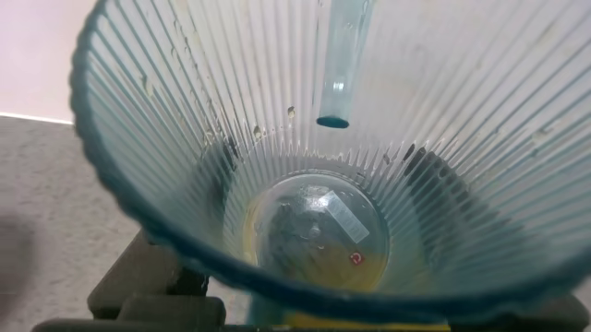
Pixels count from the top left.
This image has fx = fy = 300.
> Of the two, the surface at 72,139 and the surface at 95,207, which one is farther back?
The surface at 72,139
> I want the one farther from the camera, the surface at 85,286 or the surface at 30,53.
The surface at 30,53
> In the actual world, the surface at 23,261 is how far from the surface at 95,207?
0.074m
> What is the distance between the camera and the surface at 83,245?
0.294m
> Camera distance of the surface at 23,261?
0.279m
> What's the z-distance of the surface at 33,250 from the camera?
0.286m
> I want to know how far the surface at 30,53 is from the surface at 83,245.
0.221m
